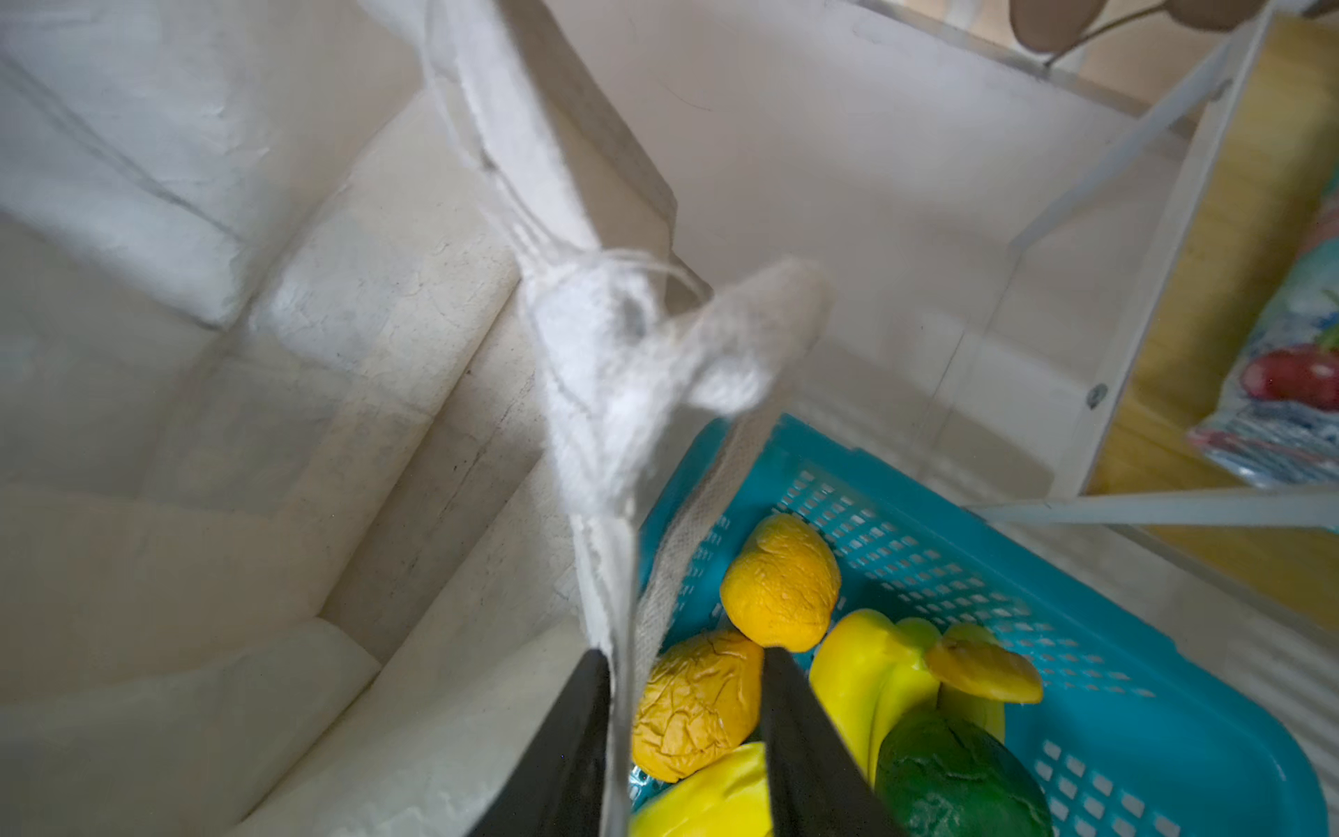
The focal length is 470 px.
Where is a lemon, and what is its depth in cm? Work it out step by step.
Pixel: (783, 579)
Edge pixels: (752, 639), (819, 536)
Span in pixels = sqrt((819 - 752)^2 + (639 - 536)^2) = 123 px
Physical span ≈ 6.2 cm
Distance from the camera = focal length * physical span / span in pixels = 470 * 6.2 / 123 = 23.7 cm
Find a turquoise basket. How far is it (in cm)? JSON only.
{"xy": [1151, 751], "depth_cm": 20.7}
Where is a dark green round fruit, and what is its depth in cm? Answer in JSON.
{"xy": [955, 786], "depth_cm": 19.0}
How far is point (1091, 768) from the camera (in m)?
0.229
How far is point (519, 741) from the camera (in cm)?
15.6
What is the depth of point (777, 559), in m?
0.246
